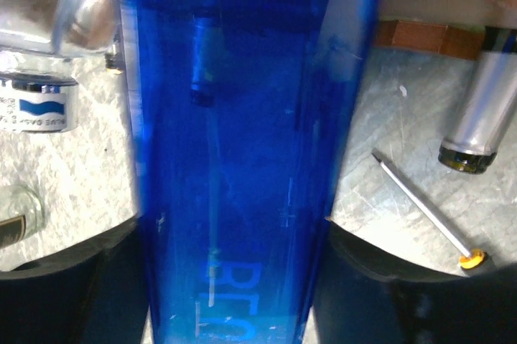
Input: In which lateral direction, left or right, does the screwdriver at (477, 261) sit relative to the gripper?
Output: Right.
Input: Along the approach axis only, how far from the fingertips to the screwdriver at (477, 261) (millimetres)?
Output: ~9 mm.
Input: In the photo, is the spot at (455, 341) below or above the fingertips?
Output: Below.
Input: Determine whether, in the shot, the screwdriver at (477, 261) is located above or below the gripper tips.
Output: Below.
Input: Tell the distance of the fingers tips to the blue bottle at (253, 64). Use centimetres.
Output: ~8.5 cm.
